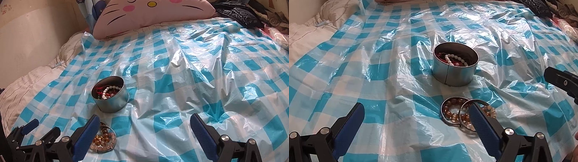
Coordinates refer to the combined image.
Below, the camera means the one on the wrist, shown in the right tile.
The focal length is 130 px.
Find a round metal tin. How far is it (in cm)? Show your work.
Position in the image: (453, 76)
Edges: (432, 62), (476, 66)
Apparent size = √((476 - 432)² + (66 - 62)²) = 44 px
True size ≈ 8.8 cm
Distance from the camera = focal length × true size / apparent size = 130 × 8.8 / 44 = 26.0 cm
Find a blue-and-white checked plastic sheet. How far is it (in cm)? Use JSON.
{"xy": [385, 61], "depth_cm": 32.3}
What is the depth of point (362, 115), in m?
0.103
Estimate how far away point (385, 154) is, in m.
0.138
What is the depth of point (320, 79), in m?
0.233
